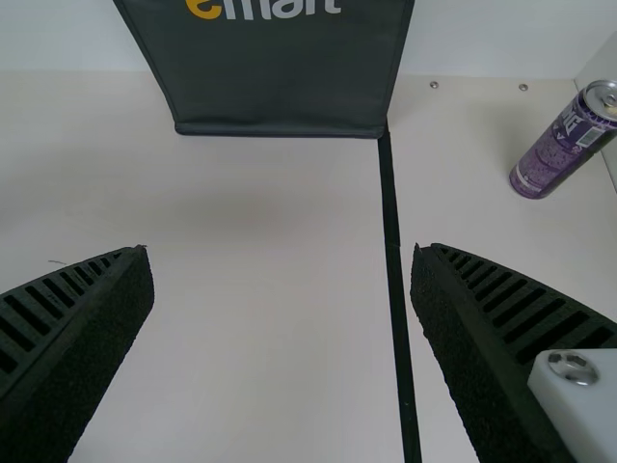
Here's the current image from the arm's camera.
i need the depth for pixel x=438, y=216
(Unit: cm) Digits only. 48.6
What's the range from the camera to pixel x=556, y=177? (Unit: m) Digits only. 0.450
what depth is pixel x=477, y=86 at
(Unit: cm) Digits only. 58.5
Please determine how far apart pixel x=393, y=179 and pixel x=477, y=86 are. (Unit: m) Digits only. 0.229
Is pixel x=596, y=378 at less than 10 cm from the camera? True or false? true
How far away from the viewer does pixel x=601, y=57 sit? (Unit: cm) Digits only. 54.4
